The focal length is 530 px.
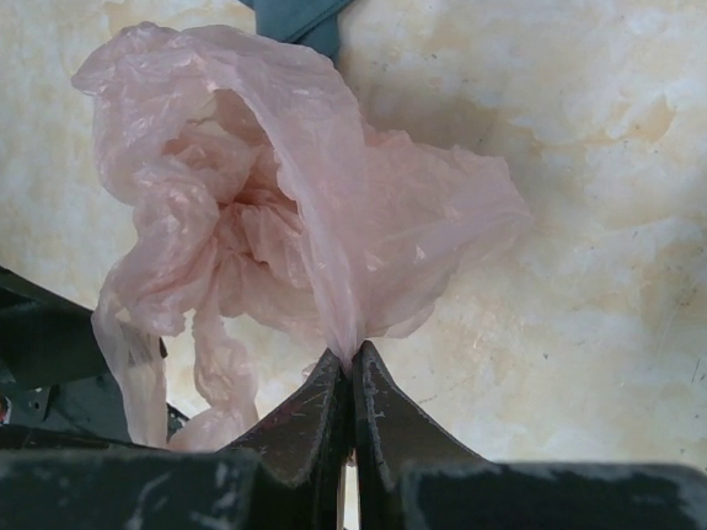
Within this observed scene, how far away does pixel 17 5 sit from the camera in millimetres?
432

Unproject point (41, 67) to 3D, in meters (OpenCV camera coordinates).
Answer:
(-0.245, -0.156, 0.424)

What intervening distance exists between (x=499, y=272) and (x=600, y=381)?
7.2 centimetres

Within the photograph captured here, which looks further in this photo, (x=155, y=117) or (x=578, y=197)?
(x=578, y=197)

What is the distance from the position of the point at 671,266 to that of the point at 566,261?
0.046 metres

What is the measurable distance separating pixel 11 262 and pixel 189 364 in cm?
21.1

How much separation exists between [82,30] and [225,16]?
0.135 m

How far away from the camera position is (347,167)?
0.516 ft

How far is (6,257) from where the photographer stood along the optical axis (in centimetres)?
46.4

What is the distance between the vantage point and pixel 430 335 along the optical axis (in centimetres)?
29.2

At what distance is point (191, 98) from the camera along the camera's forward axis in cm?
17.7

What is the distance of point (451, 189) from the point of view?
0.179 meters

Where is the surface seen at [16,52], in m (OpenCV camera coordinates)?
(-0.273, -0.172, 0.437)

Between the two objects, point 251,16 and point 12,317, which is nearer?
point 12,317

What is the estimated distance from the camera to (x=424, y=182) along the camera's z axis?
0.178 metres

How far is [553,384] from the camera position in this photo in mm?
264

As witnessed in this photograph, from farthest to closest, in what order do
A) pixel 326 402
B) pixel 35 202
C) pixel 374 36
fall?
pixel 35 202, pixel 374 36, pixel 326 402
